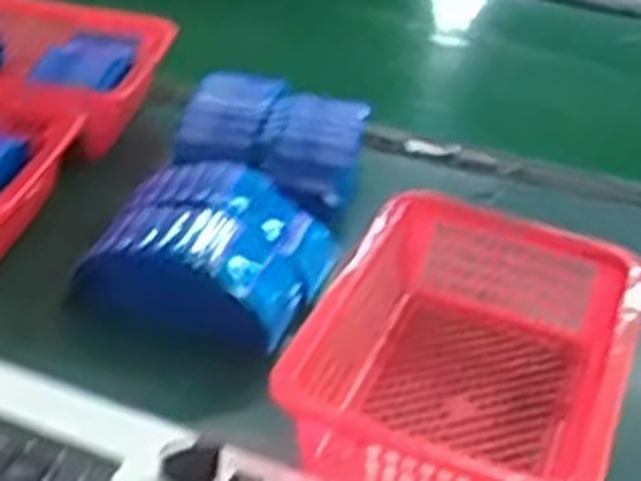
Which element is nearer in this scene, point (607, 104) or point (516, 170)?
point (516, 170)

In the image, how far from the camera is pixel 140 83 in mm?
906

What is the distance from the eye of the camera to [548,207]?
0.93 metres

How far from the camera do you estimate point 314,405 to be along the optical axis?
56.9 cm

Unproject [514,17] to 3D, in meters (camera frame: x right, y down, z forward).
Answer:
(0.214, -0.246, 1.300)

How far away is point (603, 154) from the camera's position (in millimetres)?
1479

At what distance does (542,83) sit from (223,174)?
2.369 ft

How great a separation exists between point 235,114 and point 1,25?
24.1 centimetres

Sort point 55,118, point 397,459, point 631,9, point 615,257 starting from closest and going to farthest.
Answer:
1. point 397,459
2. point 615,257
3. point 55,118
4. point 631,9

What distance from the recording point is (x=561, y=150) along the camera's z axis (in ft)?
4.93

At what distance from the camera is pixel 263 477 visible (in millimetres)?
579

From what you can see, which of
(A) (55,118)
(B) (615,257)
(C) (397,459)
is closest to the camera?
(C) (397,459)

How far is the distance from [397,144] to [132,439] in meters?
0.43

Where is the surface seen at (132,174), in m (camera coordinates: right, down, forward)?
(-0.142, -0.050, 0.894)

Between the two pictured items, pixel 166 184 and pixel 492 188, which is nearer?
pixel 166 184

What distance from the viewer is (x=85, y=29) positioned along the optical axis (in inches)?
37.47

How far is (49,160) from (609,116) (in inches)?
32.56

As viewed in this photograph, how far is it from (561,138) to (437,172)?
0.58m

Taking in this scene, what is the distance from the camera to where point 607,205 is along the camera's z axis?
0.92 m

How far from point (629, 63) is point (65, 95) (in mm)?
735

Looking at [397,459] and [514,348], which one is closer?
[397,459]

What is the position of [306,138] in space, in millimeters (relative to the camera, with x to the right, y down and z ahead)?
(-10, -73, 843)

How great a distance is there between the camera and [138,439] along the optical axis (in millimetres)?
576
